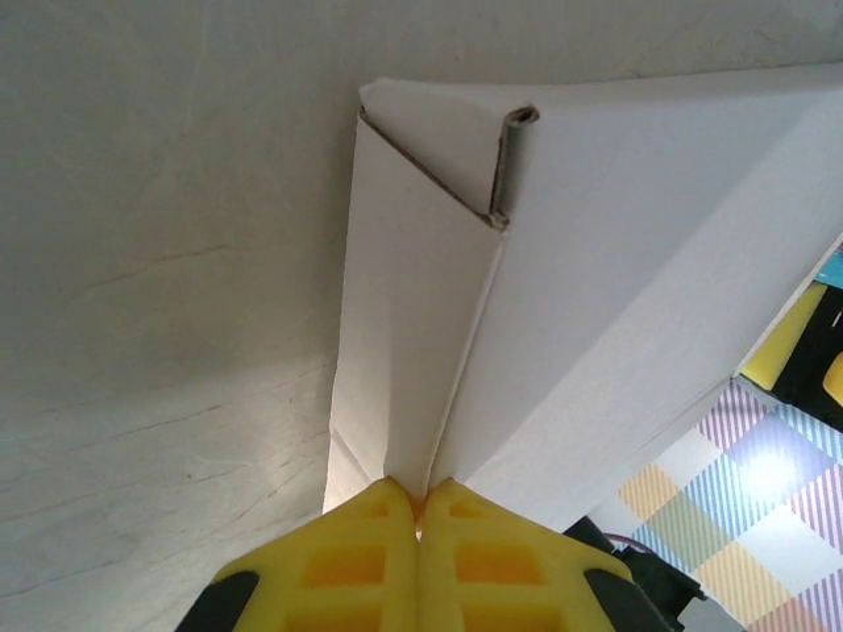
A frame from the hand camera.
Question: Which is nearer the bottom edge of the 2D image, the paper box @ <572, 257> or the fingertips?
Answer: The fingertips

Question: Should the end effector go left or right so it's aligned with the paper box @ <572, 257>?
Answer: Right

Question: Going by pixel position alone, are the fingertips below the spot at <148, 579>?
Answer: No

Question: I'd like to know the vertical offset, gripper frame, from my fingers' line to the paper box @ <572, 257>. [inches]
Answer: Up 1.9 inches

